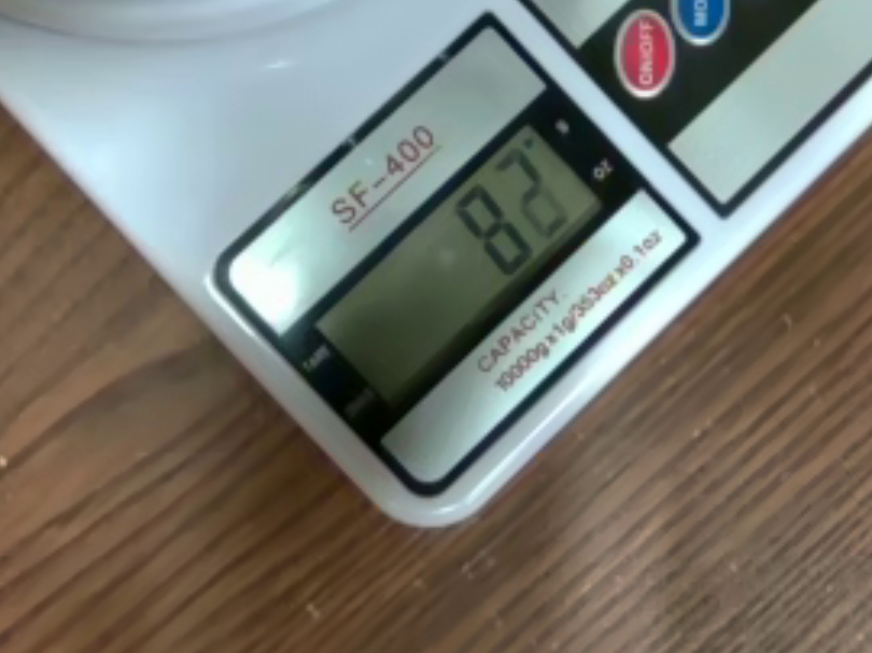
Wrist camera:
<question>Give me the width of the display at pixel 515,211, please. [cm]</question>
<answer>Probably around 2.0cm.</answer>
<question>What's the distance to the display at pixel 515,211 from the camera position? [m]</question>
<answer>It's 0.183m away.</answer>
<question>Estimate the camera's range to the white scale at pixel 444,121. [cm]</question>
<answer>18.3cm from the camera.</answer>
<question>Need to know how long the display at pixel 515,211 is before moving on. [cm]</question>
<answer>5.1cm end to end.</answer>
